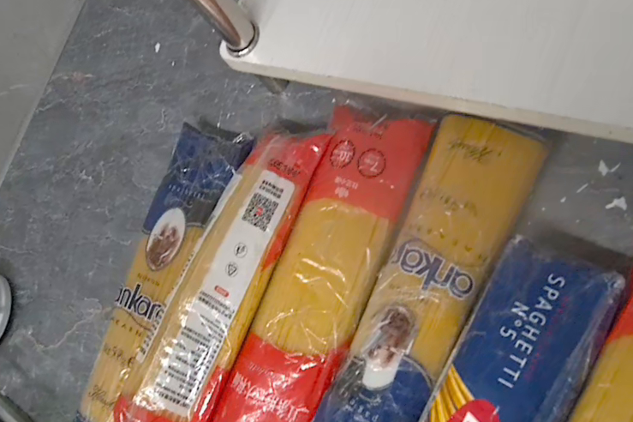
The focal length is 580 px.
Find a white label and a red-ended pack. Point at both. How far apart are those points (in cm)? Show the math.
White label: at (207, 321), depth ≈ 44.4 cm
Red-ended pack: at (293, 352), depth ≈ 41.6 cm
Gap in the image plane ≈ 6.7 cm
Depth gap = 44.4 - 41.6 = 2.8 cm
Total distance = sqrt(gap in the image plane^2 + depth gap^2) = sqrt(6.7^2 + 2.8^2) = 7.3 cm
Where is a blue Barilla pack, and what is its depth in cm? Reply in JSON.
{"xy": [533, 338], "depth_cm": 33.3}
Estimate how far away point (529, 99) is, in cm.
34.6
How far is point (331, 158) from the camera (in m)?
0.435
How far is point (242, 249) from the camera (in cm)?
43.8
